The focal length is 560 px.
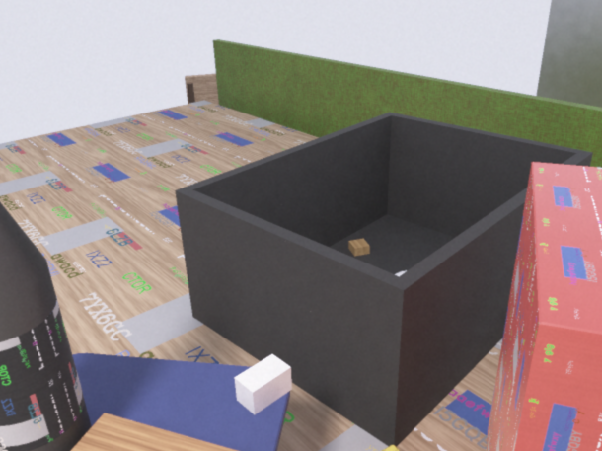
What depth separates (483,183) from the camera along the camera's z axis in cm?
78.0

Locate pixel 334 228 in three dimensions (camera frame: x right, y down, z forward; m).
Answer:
(0.049, 0.004, 0.826)

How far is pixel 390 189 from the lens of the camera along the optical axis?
0.900 m

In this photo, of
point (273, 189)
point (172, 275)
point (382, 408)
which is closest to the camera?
point (382, 408)

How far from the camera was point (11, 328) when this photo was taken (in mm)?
280

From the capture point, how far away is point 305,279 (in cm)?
50.3

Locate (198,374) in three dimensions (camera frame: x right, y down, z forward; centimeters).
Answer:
(-7.8, 11.3, 42.3)

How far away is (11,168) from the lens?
1186 millimetres

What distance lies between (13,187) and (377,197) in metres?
0.718

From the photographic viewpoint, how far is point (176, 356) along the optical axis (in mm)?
622

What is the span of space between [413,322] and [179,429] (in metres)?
0.198

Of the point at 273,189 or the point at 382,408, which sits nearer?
the point at 382,408

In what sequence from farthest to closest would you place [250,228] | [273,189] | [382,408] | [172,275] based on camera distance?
[172,275], [273,189], [250,228], [382,408]

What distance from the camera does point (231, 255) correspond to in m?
0.576

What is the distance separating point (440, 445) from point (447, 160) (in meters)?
0.430

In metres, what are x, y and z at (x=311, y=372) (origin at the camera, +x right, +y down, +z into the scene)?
(0.010, 0.145, 0.548)

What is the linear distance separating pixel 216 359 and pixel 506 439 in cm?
36.9

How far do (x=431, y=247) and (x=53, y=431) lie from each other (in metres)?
0.610

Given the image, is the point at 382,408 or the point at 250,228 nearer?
the point at 382,408

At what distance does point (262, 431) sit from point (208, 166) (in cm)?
84.7

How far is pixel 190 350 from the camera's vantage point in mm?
630

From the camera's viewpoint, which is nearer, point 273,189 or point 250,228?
point 250,228

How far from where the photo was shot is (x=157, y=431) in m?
0.333
